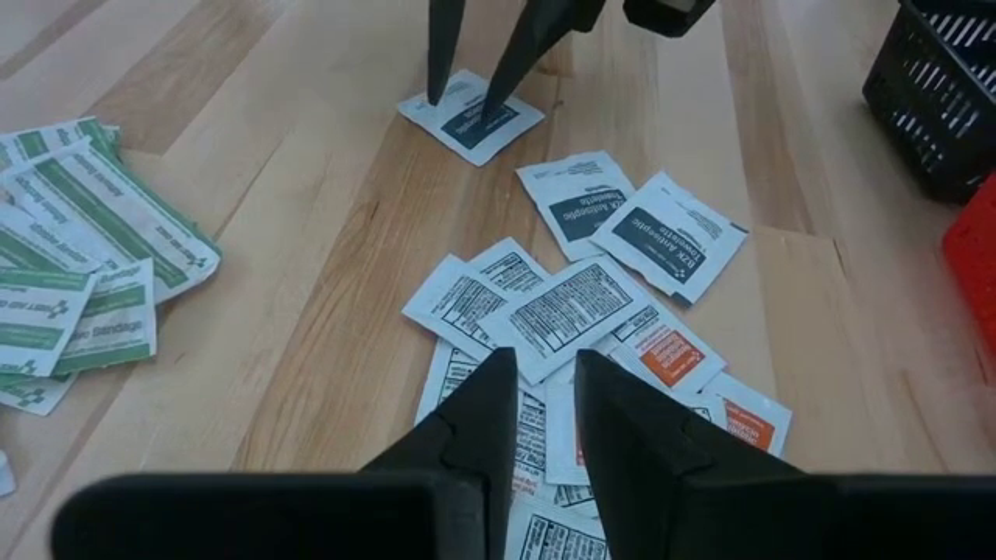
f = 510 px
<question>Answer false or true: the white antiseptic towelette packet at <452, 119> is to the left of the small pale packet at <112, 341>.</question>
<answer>false</answer>
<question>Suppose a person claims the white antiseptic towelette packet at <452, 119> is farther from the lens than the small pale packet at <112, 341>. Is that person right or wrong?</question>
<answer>right</answer>
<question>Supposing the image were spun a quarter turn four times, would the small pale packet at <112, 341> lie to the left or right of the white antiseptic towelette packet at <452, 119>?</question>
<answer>left</answer>
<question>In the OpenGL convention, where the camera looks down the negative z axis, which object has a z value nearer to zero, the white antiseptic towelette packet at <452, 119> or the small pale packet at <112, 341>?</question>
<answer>the small pale packet</answer>
